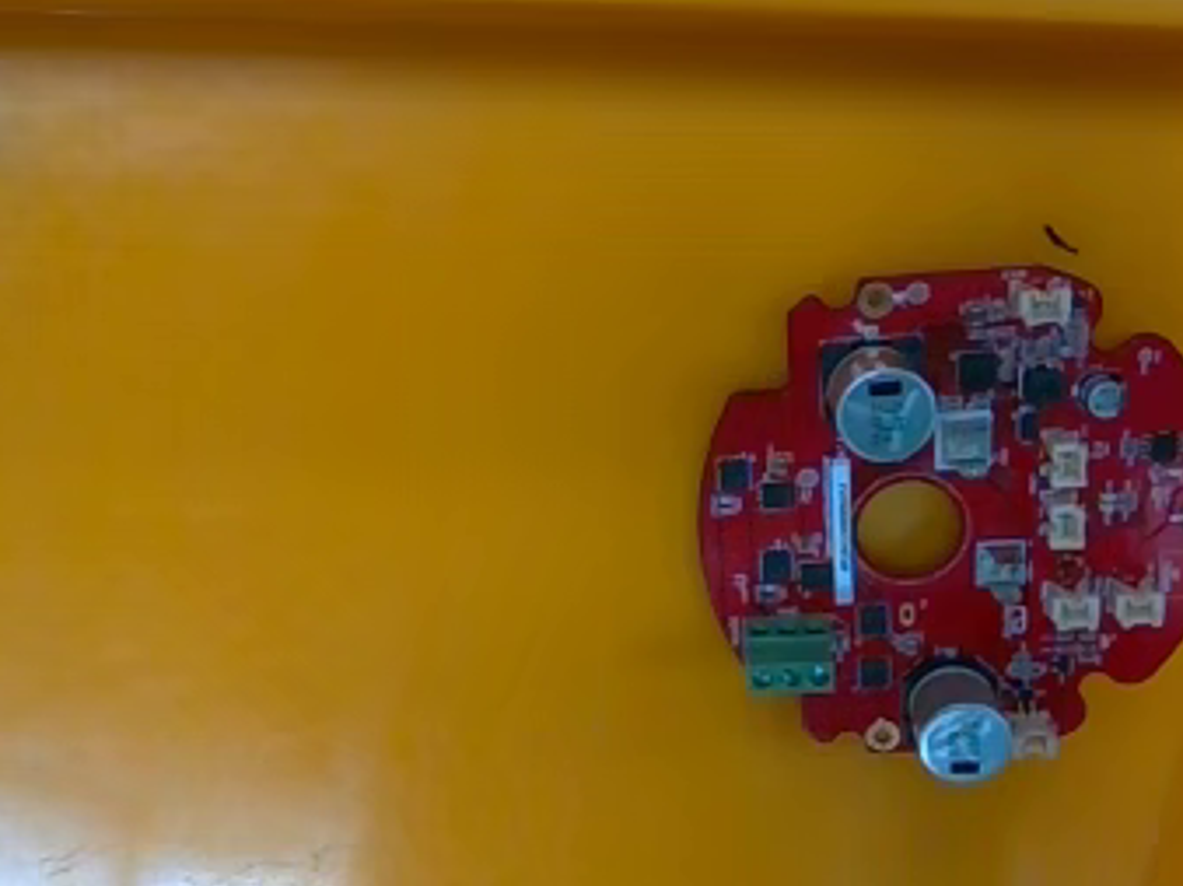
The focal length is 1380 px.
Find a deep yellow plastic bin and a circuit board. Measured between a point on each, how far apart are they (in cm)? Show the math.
Deep yellow plastic bin: pixel (253, 124), depth ≈ 22.6 cm
Circuit board: pixel (1083, 502), depth ≈ 23.7 cm
Difference in the image plane ≈ 15.4 cm
Depth difference = 23.7 − 22.6 = 1.1 cm
Straight-line distance = √(difference in the image plane² + depth difference²) = √(15.4² + 1.1²) = 15.4 cm
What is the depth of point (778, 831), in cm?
27.4
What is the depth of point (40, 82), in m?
0.222
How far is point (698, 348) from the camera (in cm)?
24.0
